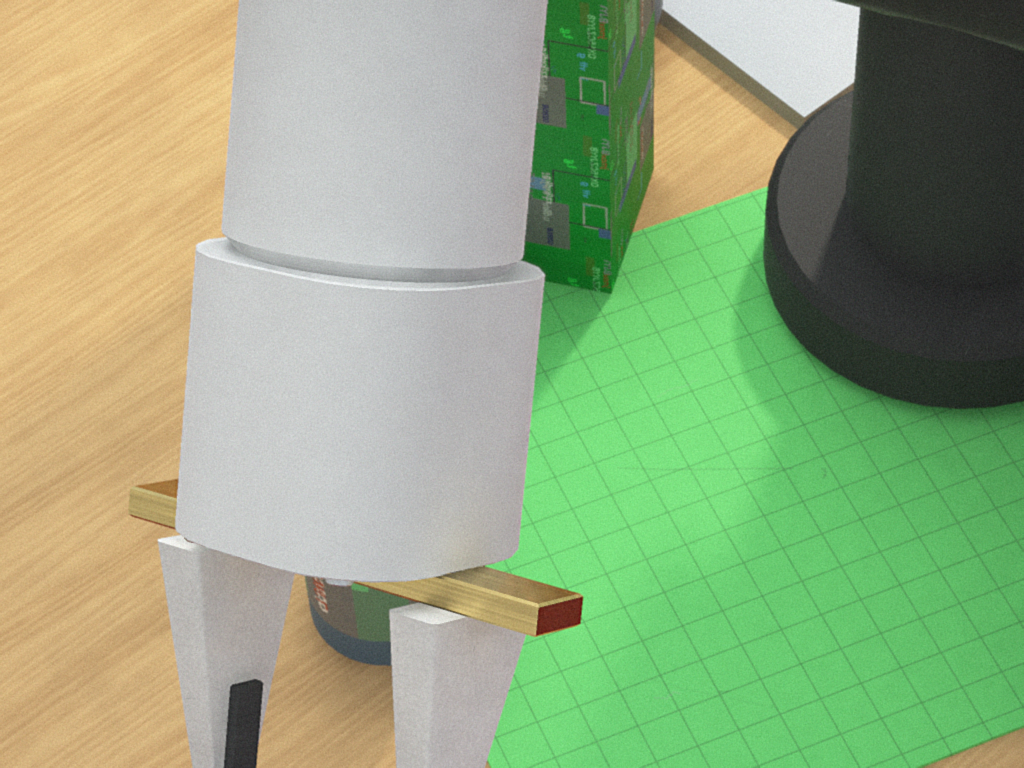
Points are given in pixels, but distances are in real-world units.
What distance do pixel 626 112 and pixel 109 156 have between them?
217mm

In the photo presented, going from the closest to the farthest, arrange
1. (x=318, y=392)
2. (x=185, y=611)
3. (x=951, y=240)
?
(x=318, y=392) < (x=185, y=611) < (x=951, y=240)

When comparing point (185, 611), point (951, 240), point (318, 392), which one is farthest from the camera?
point (951, 240)

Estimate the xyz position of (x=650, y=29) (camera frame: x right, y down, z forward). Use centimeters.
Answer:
(4.9, -12.6, 108.7)

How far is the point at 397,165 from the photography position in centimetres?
52.1

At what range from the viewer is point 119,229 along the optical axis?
114.8 centimetres

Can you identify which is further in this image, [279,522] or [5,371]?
[5,371]

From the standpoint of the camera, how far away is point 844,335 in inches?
42.07

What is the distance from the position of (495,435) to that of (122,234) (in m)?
0.623

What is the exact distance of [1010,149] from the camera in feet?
3.323

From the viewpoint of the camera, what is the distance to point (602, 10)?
1.002 metres

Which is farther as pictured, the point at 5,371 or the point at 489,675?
the point at 5,371

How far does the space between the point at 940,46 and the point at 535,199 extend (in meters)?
0.173

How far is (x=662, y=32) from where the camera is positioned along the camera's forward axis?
1201mm

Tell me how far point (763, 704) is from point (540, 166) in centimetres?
20.6

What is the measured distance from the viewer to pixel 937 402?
1.075 meters

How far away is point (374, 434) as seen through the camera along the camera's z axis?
20.67 inches

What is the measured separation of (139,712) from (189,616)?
458mm

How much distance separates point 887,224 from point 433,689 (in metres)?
0.554

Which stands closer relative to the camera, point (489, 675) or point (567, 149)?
point (489, 675)

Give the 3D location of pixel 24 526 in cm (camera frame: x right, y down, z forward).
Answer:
(-17.0, 5.0, 106.6)

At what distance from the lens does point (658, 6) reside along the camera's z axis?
116.5 centimetres

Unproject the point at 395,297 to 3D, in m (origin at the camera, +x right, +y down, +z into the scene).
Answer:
(-0.020, -0.015, 0.521)
